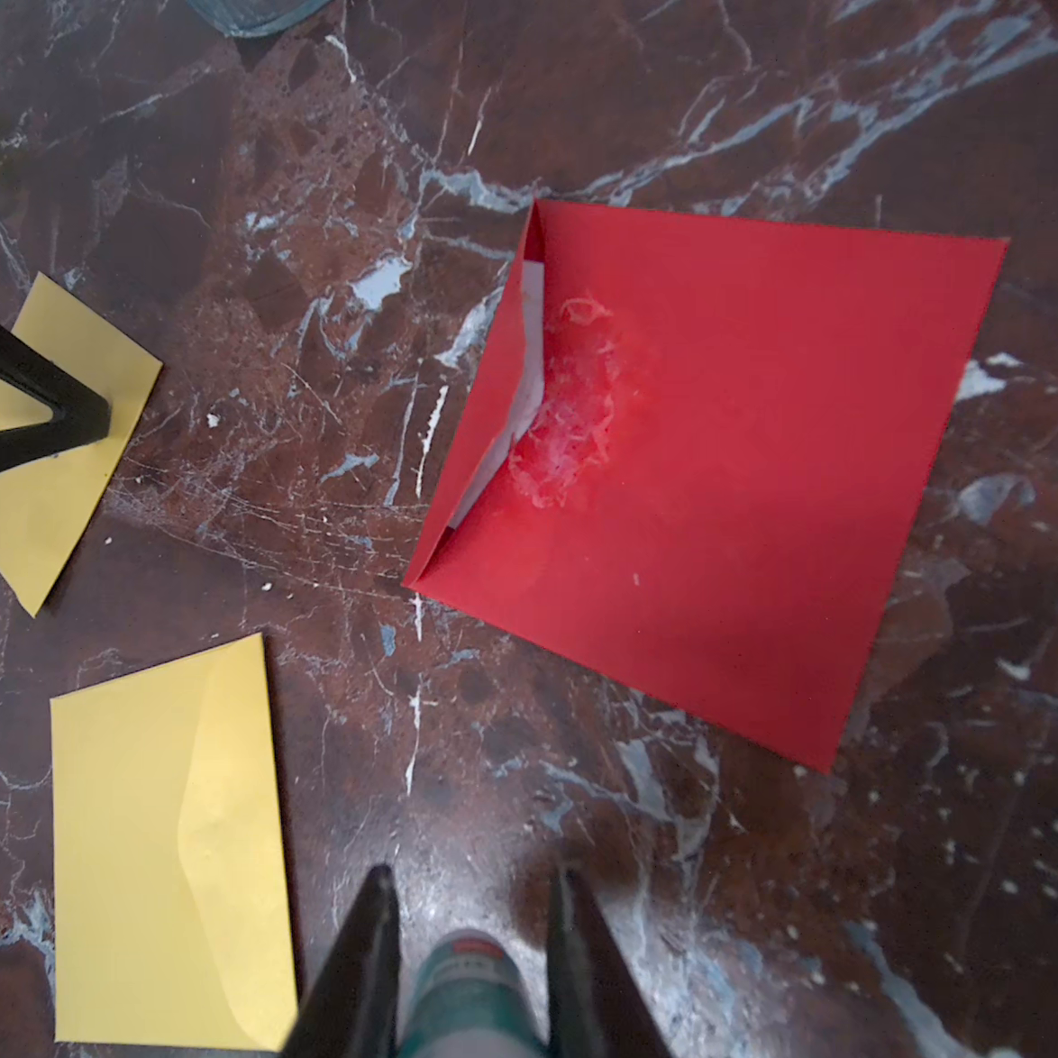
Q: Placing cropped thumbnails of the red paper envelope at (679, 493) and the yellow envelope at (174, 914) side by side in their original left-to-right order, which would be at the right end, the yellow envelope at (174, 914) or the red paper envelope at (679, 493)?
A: the red paper envelope
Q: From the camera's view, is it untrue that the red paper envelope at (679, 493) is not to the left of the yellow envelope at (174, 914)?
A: no
